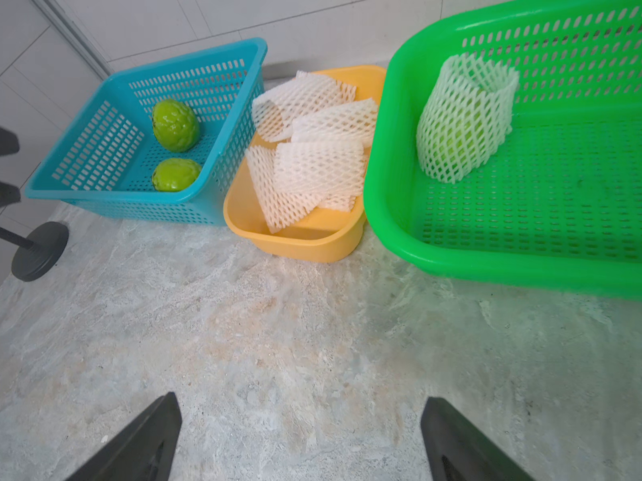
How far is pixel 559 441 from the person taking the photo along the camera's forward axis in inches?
8.04

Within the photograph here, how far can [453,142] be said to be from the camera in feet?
0.920

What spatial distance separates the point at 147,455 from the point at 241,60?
45.2 cm

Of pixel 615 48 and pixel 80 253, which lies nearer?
pixel 615 48

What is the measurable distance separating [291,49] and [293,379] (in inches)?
20.06

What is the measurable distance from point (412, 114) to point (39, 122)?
75.1cm

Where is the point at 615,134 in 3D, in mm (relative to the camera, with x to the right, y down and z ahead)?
(293, -98, 302)

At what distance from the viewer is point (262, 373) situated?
0.903ft

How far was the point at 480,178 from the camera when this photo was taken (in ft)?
1.031

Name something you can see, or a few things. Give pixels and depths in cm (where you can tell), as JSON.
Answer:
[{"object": "bench", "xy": [260, 354], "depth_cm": 28.5}, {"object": "white net sleeve", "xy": [475, 74]}, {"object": "small black stand", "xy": [40, 250], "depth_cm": 45.3}]

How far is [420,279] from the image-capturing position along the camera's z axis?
0.282 m

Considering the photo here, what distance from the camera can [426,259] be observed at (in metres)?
0.188

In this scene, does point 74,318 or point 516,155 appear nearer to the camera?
point 516,155

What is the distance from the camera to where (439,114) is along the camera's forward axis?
0.282 m

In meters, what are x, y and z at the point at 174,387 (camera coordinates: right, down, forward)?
(-0.169, 0.158, 0.290)

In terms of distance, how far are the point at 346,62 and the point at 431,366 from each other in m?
0.473

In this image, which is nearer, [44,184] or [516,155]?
[516,155]

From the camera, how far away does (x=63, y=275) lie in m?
0.430
